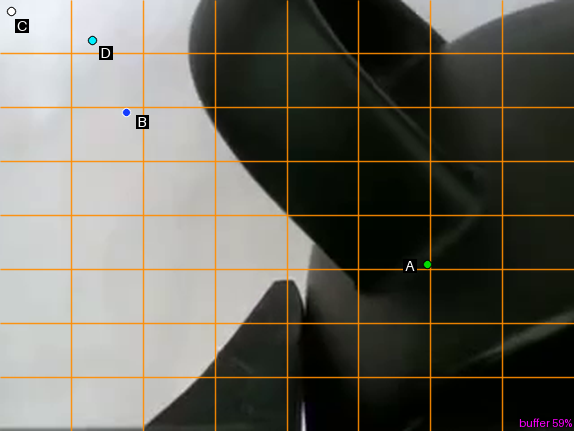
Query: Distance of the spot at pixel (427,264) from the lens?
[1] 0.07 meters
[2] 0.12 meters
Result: 1
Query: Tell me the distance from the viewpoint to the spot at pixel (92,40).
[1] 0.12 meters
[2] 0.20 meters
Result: 2
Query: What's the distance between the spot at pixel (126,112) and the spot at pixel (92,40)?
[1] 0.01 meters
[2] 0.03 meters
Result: 2
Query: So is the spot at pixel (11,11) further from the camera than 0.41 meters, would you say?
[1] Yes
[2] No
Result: 2
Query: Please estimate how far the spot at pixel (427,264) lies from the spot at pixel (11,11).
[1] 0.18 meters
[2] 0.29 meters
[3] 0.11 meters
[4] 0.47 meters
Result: 1
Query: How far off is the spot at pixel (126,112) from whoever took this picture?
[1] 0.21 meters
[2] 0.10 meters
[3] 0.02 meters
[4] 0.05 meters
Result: 1
